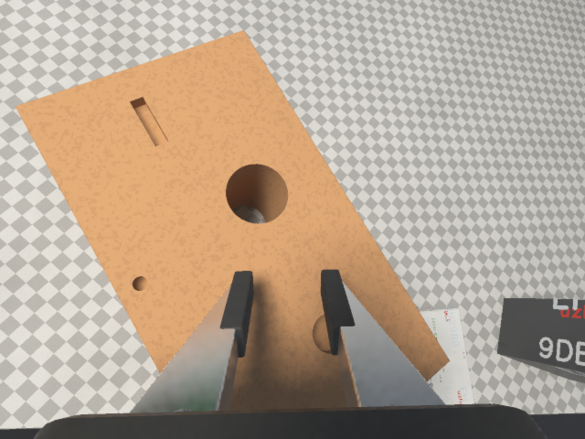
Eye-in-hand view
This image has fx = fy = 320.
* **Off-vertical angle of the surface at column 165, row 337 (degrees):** 90 degrees
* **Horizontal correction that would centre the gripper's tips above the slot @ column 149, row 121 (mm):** 94 mm
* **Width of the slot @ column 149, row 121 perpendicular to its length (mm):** 6 mm
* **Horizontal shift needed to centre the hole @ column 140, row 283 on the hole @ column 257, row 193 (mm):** 63 mm
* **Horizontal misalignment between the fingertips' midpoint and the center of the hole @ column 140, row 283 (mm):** 56 mm
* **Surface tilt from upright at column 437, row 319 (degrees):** 90 degrees
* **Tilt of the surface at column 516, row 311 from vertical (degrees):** 0 degrees
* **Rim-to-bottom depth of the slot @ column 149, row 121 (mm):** 6 mm
